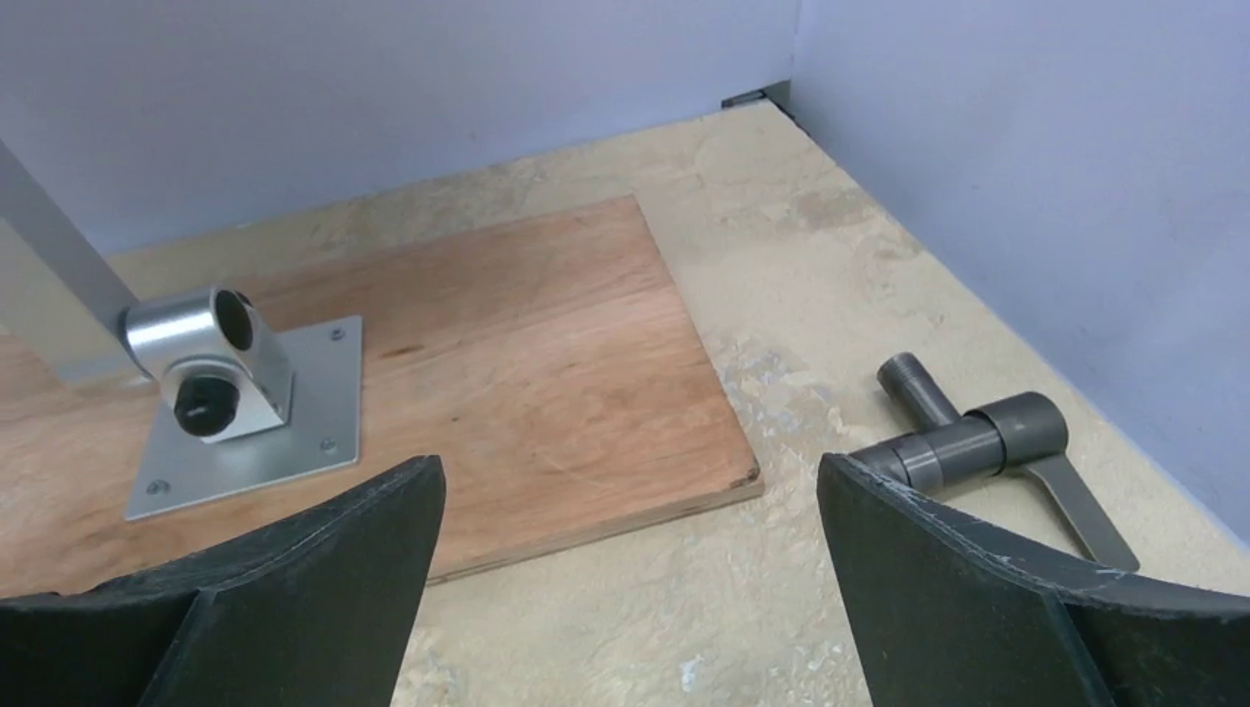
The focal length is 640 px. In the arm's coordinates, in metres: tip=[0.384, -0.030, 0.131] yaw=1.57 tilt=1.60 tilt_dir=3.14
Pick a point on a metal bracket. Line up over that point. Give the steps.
Metal bracket: pixel (221, 376)
Where the gripper would land: (665, 664)
Error right in the picture ≈ -0.179 m
Error up in the picture ≈ 0.099 m
Picture right, in the arm's axes = (cos(yaw), sin(yaw)) = (cos(1.57), sin(1.57)) = (0.001, 1.000)
Picture up, in the arm's axes = (-sin(yaw), cos(yaw)) = (-1.000, 0.001)
Move = error right * picture right + error up * picture up = -0.179 * (0.001, 1.000) + 0.099 * (-1.000, 0.001) = (-0.099, -0.179) m
Target = tip + move = (0.384, -0.030) + (-0.099, -0.179) = (0.285, -0.209) m
Length of the move = sqrt((-0.099)^2 + (-0.179)^2) = 0.205 m
Already lined up (within 0.02 m)? 0.205 >= 0.02, so no
